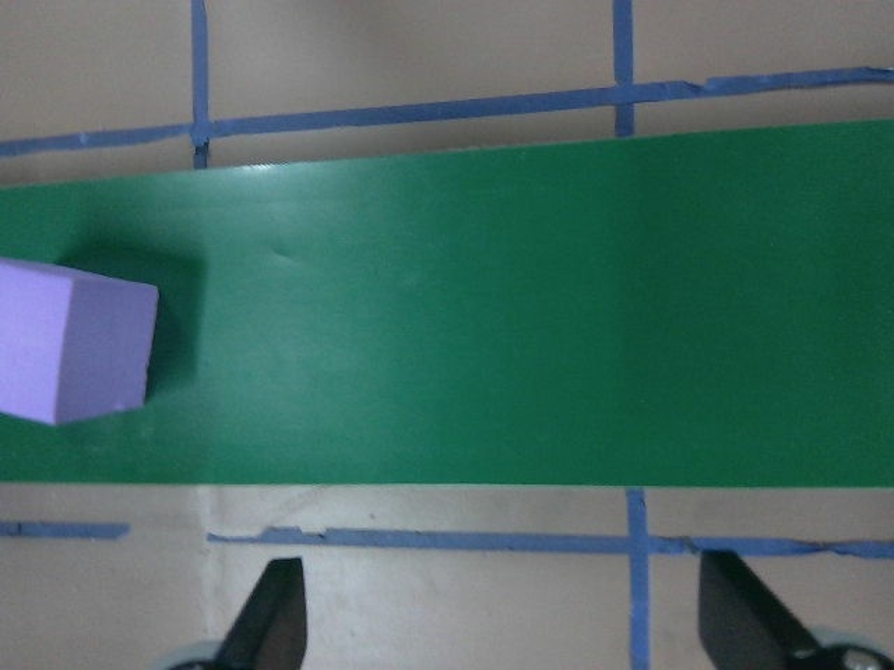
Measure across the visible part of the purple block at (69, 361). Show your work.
Real size ≈ 6.5 cm
Endpoints: (62, 422), (80, 271)
Size in the image = √((80 − 62)² + (422 − 271)²) = 152 px
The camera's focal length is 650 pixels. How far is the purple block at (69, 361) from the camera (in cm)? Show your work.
Distance from the camera = focal length × real size ÷ size in the image = 650 × 6.5 ÷ 152 = 27.8 cm
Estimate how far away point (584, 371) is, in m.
0.283
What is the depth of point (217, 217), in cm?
30.9
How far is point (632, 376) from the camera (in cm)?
28.0
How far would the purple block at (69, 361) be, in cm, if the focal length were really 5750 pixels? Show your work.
Distance from the camera = focal length × real size ÷ size in the image = 5750 × 6.5 ÷ 152 = 245.9 cm
